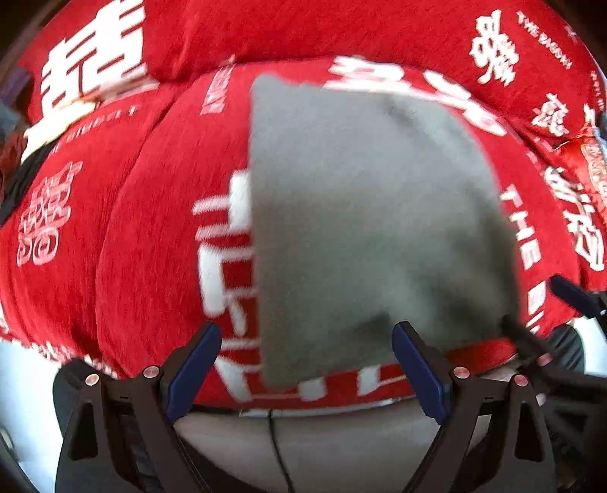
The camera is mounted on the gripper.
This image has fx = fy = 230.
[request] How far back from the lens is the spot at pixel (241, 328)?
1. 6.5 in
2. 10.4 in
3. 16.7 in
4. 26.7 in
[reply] 1.
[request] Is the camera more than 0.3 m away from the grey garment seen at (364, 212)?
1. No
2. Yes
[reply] 1.
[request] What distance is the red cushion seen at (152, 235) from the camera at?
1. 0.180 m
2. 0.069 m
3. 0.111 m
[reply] 1.
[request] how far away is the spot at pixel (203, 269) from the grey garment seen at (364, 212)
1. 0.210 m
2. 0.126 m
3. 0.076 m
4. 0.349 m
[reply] 2.
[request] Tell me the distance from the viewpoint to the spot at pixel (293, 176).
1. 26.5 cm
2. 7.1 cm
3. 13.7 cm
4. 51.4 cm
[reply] 3.
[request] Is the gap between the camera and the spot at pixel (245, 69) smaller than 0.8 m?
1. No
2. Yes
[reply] 2.
